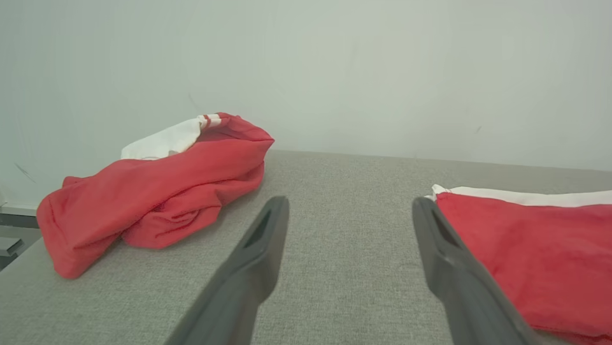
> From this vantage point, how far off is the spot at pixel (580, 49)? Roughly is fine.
20 inches
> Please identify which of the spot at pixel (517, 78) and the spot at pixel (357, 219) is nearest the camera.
the spot at pixel (357, 219)
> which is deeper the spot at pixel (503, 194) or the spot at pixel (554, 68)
the spot at pixel (554, 68)
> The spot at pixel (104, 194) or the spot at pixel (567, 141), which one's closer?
the spot at pixel (104, 194)
